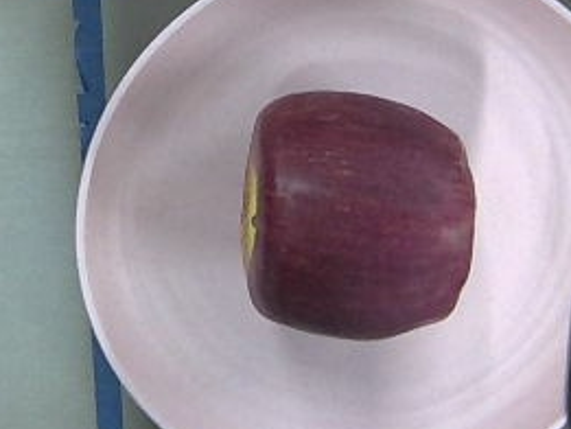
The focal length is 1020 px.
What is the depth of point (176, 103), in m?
0.354
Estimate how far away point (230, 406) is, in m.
0.374
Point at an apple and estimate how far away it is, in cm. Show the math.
Pixel: (359, 184)
Opposite edges: (348, 338), (368, 94)
Apparent span = sqrt((368 - 348)^2 + (338 - 94)^2) = 245 px
Physical span ≈ 7.3 cm
Distance from the camera = focal length * physical span / apparent span = 1020 * 7.3 / 245 = 30.4 cm
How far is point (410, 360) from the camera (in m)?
0.378
